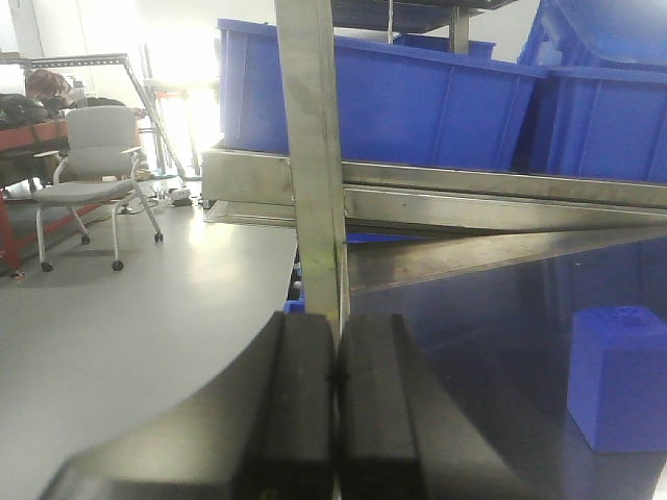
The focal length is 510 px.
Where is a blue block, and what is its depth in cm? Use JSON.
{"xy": [622, 380], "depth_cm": 27.7}
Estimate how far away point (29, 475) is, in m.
1.291
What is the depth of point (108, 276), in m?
2.533
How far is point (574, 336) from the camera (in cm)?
30.7
